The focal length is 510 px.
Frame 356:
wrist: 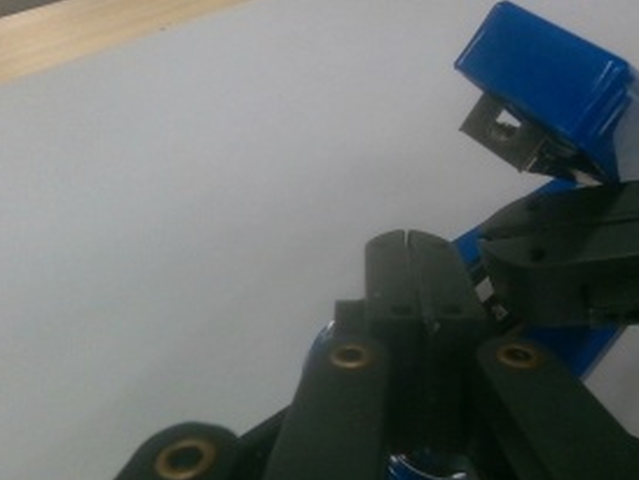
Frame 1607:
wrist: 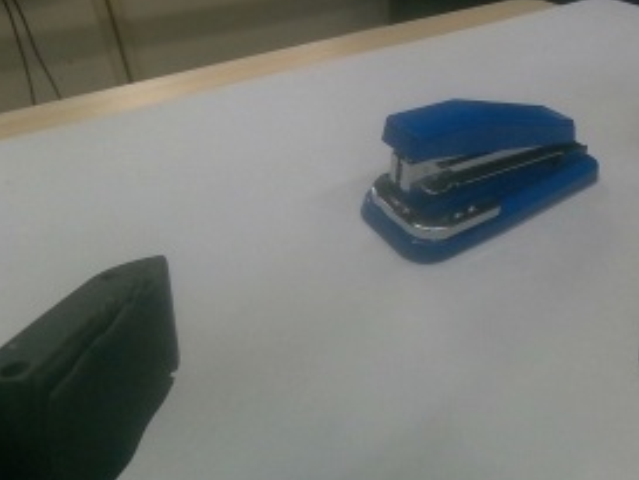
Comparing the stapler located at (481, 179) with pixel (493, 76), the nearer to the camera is the stapler located at (481, 179).
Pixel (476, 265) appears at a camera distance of 0.229 metres.
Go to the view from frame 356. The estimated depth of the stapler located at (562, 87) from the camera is 0.078 metres.
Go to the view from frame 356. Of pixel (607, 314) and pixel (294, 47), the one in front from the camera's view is pixel (607, 314).
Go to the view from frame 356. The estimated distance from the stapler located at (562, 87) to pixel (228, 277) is 0.116 metres.
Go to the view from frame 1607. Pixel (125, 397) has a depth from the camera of 0.075 metres.
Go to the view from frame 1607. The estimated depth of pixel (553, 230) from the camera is 0.246 metres.
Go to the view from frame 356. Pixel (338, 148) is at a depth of 0.204 metres.
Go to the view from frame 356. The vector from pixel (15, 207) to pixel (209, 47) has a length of 0.115 metres.
